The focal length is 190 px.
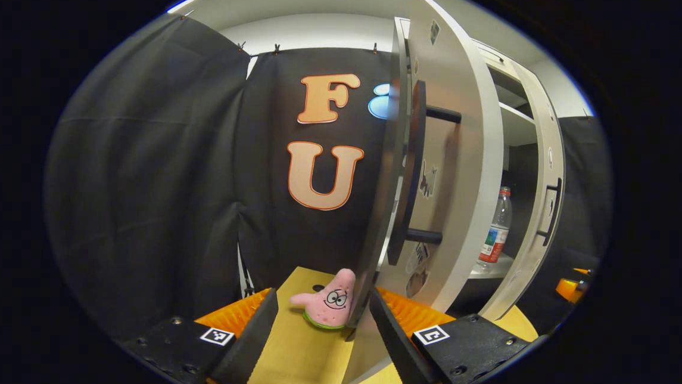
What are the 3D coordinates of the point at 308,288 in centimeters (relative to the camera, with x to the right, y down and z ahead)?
(-12.8, 45.9, 69.4)

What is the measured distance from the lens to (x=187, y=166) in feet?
1.67

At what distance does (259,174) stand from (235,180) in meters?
0.12

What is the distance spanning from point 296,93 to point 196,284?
108.1 cm

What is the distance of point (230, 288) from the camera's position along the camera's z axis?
71.6cm

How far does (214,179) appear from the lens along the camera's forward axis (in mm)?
626

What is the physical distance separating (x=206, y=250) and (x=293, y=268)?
1.498 ft

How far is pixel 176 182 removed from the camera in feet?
1.55

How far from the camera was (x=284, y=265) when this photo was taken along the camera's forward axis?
896mm

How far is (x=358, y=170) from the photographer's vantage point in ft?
2.55

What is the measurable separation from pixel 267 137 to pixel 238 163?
18.8cm

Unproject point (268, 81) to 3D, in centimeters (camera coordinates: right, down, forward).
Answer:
(-34.4, -63.2, 74.9)

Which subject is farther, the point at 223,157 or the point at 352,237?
the point at 352,237

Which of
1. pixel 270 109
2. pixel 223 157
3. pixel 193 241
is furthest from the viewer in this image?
pixel 270 109

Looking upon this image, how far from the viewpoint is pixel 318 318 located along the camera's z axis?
45.9 cm

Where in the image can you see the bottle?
[495,229]

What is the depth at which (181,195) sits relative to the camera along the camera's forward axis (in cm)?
49.9
